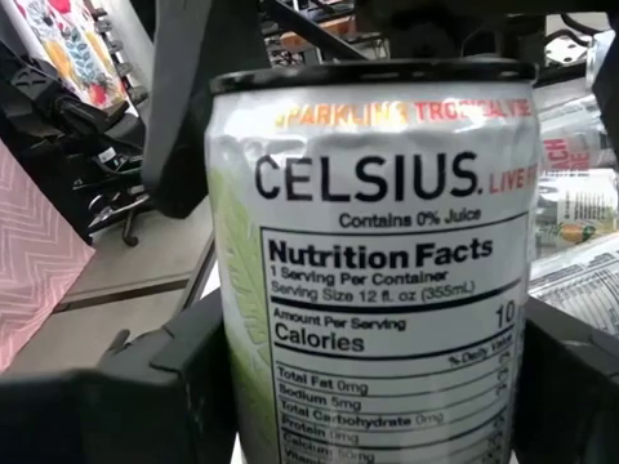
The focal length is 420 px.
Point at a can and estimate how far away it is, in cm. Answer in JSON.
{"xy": [374, 156], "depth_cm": 5.4}
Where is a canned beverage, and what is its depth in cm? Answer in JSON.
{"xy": [583, 201], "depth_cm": 21.3}
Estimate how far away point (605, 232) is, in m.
0.210
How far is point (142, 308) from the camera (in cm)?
170.5
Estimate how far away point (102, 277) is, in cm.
197.8
